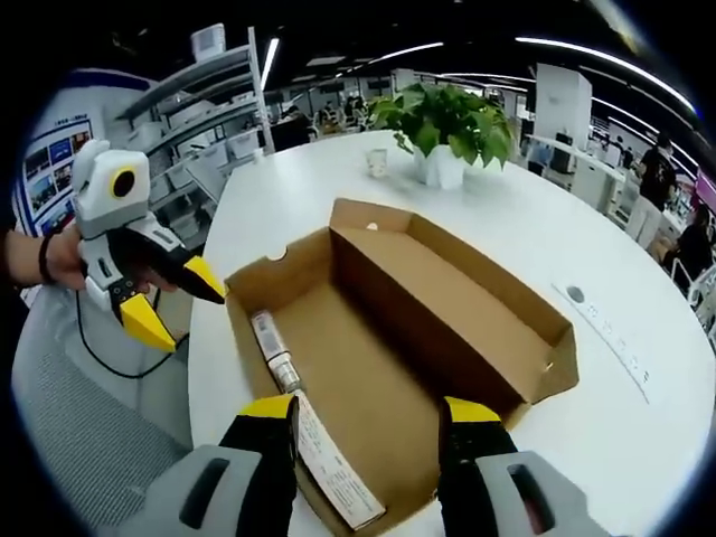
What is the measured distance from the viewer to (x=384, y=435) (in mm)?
194

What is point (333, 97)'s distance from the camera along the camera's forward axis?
4407 millimetres

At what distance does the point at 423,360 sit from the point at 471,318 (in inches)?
2.64

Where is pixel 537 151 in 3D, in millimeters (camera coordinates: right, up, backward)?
(2568, 2081, -2444)

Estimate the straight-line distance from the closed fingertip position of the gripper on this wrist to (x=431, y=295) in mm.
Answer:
109

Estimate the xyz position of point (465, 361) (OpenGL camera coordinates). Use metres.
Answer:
(0.078, -0.058, -0.171)

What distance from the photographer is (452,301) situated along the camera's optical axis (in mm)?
220

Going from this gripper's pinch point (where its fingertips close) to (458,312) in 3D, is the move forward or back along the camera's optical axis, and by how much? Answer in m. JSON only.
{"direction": "forward", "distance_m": 0.074}

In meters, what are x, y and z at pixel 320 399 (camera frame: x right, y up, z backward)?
(-0.049, -0.115, -0.224)

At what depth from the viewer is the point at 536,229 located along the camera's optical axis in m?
0.421

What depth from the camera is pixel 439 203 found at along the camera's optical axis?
51.6 cm

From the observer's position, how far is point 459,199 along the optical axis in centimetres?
52.6

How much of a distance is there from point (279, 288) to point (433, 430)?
0.821 feet

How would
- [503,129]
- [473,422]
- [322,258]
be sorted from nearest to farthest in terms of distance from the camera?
[473,422] < [322,258] < [503,129]

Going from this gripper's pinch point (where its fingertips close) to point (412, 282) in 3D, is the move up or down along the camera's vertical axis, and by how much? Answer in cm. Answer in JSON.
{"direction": "up", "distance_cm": 6.1}

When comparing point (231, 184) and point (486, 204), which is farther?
point (231, 184)

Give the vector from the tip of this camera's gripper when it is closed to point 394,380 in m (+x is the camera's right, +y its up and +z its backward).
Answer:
(0.017, -0.041, -0.107)

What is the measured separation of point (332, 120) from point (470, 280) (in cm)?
616.0

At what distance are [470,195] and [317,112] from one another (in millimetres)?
5811

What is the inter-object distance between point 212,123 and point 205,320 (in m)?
2.397

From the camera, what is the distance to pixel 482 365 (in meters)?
0.155

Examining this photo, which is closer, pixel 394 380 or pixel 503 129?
pixel 394 380

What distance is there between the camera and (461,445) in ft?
0.211

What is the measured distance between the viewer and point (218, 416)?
0.210m

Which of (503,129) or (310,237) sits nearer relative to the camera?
(310,237)

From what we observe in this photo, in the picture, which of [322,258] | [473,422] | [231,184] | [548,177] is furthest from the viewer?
[548,177]

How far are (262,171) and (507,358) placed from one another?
1.156 m
